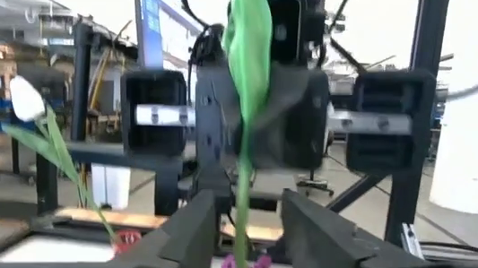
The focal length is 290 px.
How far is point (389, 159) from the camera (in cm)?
17.7
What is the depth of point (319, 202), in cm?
368.9
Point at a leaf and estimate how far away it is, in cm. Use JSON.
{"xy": [34, 141], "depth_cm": 35.2}
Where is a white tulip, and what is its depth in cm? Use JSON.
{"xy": [28, 103], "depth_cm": 34.5}
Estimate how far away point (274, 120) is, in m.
0.12
